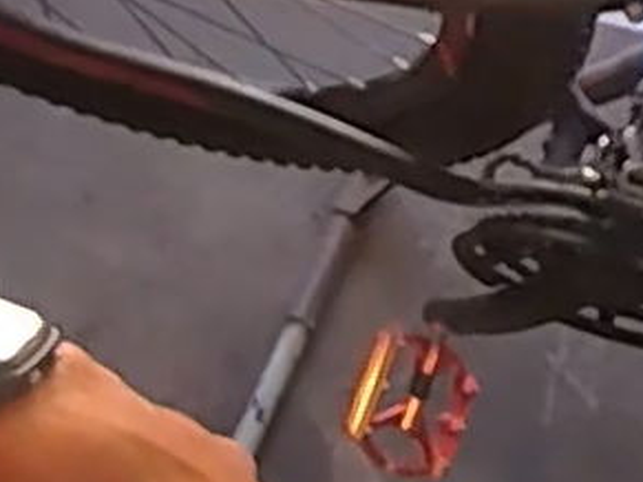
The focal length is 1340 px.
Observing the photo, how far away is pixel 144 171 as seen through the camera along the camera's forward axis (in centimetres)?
170.8

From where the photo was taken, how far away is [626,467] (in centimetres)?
153.6

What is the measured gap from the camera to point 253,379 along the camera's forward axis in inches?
66.48

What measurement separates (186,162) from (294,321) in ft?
0.804

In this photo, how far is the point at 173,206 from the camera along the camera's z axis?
171.2 centimetres

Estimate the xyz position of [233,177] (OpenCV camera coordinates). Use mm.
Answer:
(-108, -77, 1701)

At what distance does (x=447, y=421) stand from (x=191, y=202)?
82.4cm

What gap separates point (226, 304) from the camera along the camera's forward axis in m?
1.714

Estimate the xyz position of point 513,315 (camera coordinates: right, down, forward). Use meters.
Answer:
(0.126, 0.048, 0.867)

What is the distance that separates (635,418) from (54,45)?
1011 millimetres

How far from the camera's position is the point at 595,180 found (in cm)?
68.1

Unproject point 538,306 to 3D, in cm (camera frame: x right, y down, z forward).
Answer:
(13.9, 4.2, 85.3)

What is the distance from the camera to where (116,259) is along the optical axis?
5.680 ft

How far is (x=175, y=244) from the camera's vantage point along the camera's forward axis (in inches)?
67.79

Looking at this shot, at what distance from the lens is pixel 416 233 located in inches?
65.80
